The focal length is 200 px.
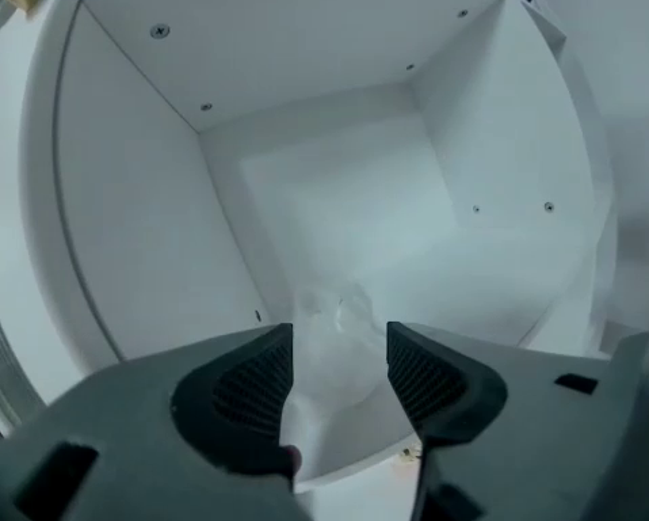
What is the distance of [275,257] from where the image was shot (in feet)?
0.960

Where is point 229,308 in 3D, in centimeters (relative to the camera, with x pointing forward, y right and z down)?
(18.8, -8.9, 4.7)

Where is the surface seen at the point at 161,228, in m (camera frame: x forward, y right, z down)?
(0.116, -0.108, -0.017)

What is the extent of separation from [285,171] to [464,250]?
0.362 m

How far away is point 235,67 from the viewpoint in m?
0.147

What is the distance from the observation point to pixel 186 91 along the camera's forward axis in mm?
154

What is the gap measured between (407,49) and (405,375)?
0.350m

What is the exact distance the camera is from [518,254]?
25.7cm

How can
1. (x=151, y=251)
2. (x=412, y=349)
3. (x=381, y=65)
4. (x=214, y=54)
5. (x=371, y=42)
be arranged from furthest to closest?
(x=381, y=65) → (x=371, y=42) → (x=214, y=54) → (x=151, y=251) → (x=412, y=349)

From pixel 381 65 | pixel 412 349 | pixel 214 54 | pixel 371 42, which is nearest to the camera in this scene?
pixel 412 349

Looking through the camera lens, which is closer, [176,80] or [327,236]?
[176,80]

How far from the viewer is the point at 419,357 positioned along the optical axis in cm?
7.1

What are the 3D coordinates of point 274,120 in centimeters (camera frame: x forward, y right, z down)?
(25.0, -7.7, -19.9)

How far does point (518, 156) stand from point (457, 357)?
0.300m

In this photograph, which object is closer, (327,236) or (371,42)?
(371,42)

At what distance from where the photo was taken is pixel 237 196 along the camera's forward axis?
0.264m

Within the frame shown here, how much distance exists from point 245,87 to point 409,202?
29.9cm

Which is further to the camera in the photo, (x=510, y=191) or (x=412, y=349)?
(x=510, y=191)

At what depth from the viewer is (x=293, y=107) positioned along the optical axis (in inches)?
9.87

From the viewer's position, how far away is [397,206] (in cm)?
31.6

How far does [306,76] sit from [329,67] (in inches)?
1.29

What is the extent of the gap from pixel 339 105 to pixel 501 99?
239 mm

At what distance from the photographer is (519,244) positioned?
235mm
